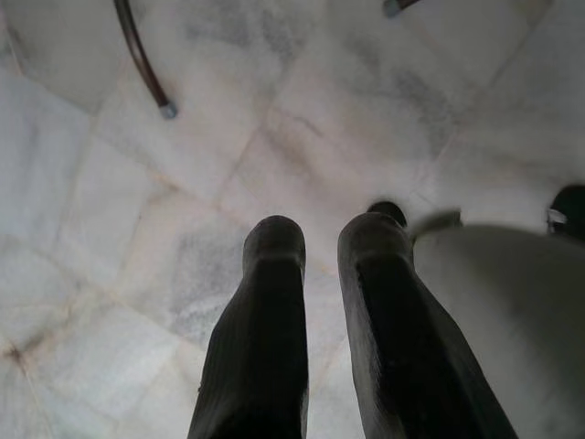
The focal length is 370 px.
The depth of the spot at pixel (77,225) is 67.5 cm.
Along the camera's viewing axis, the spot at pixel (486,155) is 57.5 cm out.
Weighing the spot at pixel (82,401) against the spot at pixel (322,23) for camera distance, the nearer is the spot at pixel (322,23).
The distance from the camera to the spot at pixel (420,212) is 59.4 cm.
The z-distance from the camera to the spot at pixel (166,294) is 66.4 cm.
